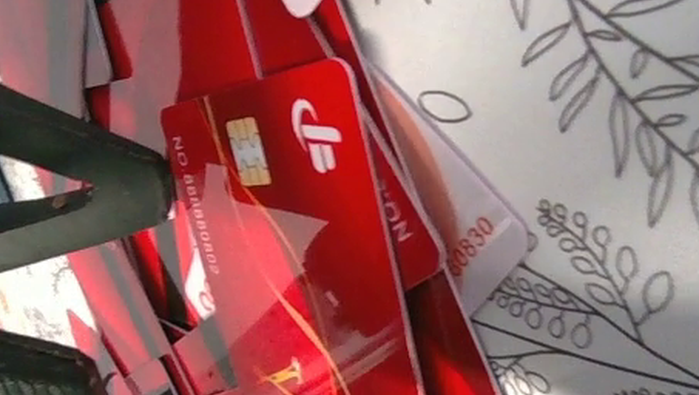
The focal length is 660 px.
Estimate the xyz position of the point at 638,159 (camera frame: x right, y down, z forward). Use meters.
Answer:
(0.028, -0.004, 0.065)

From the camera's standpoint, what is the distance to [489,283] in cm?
8.4

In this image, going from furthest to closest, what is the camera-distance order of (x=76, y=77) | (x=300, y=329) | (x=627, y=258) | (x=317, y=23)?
(x=76, y=77)
(x=300, y=329)
(x=317, y=23)
(x=627, y=258)

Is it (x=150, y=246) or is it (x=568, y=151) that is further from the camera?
(x=150, y=246)

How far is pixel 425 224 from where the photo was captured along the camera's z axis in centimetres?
8.8

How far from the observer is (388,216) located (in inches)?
3.52

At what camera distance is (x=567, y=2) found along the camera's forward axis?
66 mm

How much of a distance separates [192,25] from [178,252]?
0.187 feet

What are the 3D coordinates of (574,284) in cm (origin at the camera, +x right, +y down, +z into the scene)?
(2.5, 1.0, 7.4)

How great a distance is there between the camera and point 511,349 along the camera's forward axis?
0.084m

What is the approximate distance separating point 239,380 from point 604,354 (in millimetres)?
84

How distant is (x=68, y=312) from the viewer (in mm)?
251

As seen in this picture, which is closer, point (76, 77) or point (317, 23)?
point (317, 23)

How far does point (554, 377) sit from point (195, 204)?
0.076 m

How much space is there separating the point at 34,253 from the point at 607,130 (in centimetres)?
12.5

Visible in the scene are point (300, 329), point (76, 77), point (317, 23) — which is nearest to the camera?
point (317, 23)

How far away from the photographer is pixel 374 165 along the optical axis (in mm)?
88

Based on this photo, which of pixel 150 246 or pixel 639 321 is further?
pixel 150 246

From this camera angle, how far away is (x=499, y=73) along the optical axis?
74 mm

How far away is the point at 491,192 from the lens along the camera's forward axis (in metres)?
0.080

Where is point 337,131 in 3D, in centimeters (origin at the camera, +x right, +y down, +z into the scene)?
(-0.2, -0.9, 9.1)

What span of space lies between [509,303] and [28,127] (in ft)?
0.307
